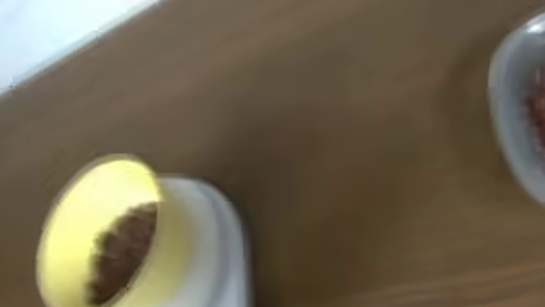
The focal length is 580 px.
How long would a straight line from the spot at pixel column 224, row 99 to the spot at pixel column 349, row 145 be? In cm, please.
14.6 centimetres
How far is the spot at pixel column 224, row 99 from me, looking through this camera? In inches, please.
20.8 inches
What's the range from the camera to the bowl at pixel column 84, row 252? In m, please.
0.449 metres
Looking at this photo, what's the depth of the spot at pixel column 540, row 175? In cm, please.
27.2 centimetres
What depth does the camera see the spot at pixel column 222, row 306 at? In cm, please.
39.8 centimetres
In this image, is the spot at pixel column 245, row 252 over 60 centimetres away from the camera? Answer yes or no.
No
